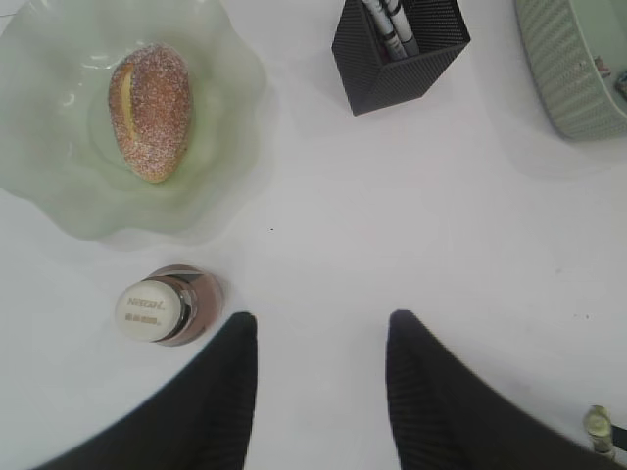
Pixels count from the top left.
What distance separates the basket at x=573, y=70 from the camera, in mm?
That's 410 millimetres.

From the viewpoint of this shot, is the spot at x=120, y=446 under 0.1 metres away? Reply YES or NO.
YES

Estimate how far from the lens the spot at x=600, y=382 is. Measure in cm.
About 45 centimetres.

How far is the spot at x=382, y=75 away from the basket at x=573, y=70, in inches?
~7 inches

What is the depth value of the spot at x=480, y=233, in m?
0.46 metres, roughly.

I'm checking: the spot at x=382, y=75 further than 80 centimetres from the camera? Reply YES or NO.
NO

